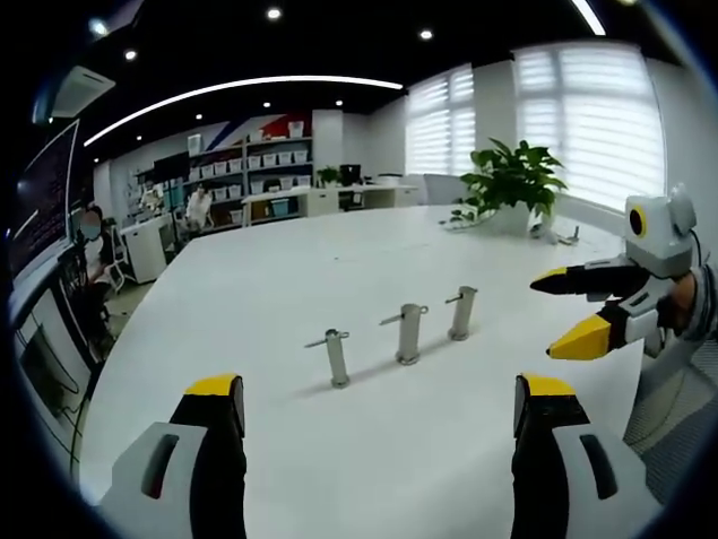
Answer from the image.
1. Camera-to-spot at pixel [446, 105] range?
115 inches
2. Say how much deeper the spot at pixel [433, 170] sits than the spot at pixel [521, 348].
131 inches
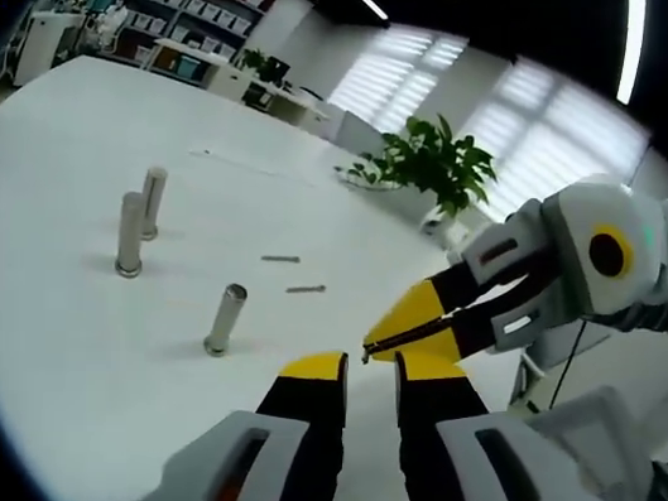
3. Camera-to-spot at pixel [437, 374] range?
3 inches
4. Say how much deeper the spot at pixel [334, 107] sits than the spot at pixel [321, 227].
120 inches
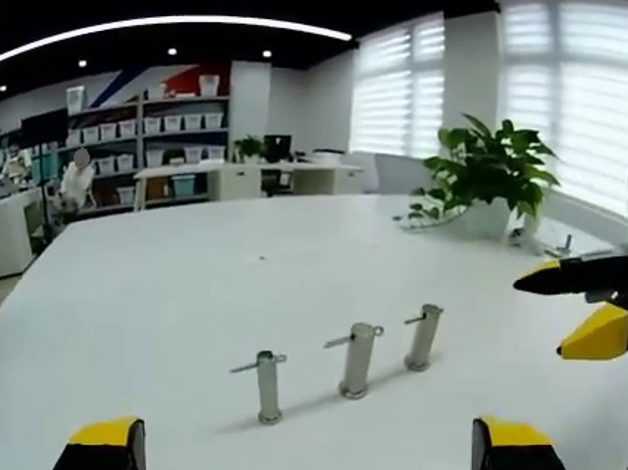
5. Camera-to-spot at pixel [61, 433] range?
6 inches
